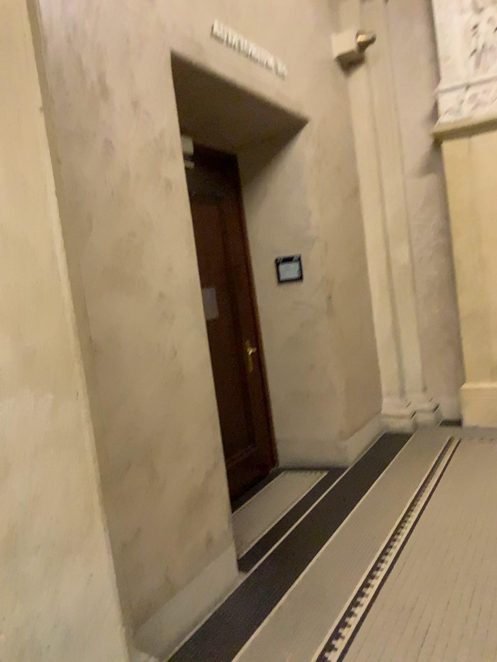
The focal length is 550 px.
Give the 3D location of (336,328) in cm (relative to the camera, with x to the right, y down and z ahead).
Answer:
(69, -1, 437)

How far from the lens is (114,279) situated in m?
2.23

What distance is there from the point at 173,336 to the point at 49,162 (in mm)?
1111

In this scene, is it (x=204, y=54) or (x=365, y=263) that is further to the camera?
(x=365, y=263)

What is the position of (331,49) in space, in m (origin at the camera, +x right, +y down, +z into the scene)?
(0.70, -2.41, 4.73)

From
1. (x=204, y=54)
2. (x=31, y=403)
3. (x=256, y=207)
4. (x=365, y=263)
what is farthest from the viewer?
(x=365, y=263)

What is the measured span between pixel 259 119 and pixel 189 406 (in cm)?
221

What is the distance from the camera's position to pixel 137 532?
7.33ft

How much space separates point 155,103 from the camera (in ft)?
8.38

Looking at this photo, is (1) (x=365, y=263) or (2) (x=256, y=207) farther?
(1) (x=365, y=263)

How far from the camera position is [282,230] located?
14.1 feet

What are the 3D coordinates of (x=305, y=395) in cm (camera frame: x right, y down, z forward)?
(45, 53, 439)

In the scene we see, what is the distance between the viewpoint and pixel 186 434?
101 inches

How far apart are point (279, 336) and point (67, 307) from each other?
296 cm

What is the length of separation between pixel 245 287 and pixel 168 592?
2.40m

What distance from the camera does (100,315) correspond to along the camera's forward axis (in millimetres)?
2146

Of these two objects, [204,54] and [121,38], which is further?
[204,54]

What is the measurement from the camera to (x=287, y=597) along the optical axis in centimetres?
259

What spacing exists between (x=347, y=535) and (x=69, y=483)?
2.09 m

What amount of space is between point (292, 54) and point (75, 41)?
7.53 ft

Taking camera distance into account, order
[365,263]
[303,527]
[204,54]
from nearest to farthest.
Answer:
[204,54], [303,527], [365,263]

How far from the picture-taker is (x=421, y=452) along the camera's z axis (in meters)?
4.36

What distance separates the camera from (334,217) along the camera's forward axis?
178 inches
